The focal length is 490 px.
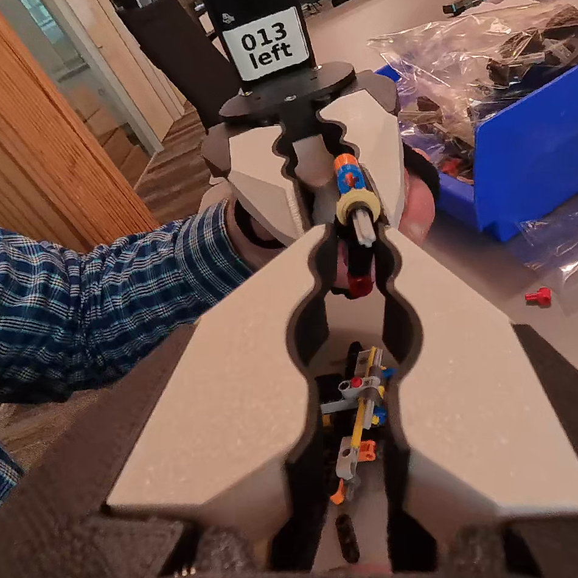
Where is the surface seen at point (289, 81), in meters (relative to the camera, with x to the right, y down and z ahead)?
(0.003, -0.111, 0.259)

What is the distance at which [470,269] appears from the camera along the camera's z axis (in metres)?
0.35

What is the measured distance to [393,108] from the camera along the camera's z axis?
19.5 centimetres

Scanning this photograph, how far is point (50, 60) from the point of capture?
393.1 cm

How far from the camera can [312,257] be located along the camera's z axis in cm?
11.5

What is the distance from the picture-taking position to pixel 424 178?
23.9cm

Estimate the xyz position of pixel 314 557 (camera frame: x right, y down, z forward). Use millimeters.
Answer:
(15, 133, 248)

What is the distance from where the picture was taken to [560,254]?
31.0 centimetres

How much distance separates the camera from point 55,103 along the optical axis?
0.71 metres

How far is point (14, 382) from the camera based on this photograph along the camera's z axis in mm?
431

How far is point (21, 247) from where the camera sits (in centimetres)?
43.8

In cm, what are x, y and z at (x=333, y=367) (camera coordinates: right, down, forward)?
(3.5, 5.3, 34.0)
